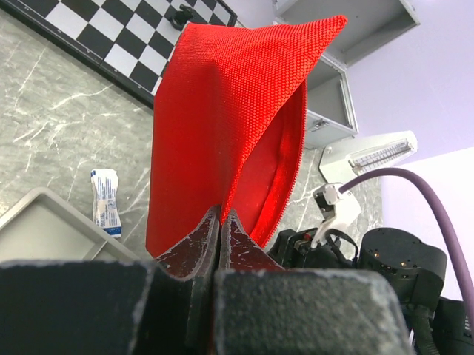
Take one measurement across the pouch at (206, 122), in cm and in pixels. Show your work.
Real span ~ 9.1 cm
Opposite edges: (154, 106), (301, 153)
Apparent span = sqrt((301 - 154)**2 + (153 - 106)**2) = 154 px
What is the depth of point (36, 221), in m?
0.30
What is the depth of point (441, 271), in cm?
23.7
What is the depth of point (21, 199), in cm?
29.6
